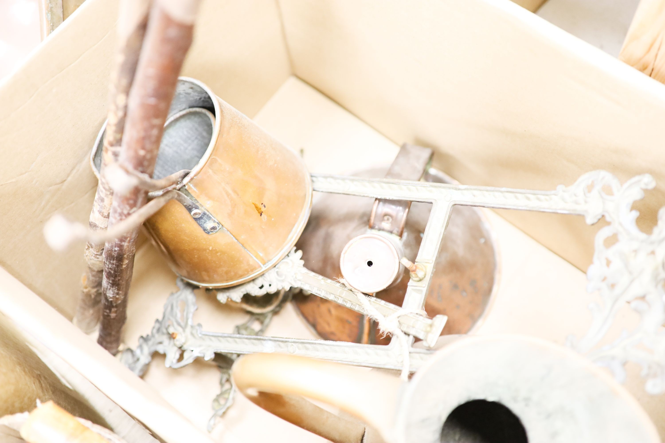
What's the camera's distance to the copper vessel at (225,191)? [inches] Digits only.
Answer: 18.7
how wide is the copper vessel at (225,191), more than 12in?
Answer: No
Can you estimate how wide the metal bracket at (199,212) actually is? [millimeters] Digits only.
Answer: 11
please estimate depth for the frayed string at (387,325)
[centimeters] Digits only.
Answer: 48.6
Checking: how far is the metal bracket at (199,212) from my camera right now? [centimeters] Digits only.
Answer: 47.2
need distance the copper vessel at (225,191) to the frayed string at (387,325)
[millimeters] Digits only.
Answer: 142
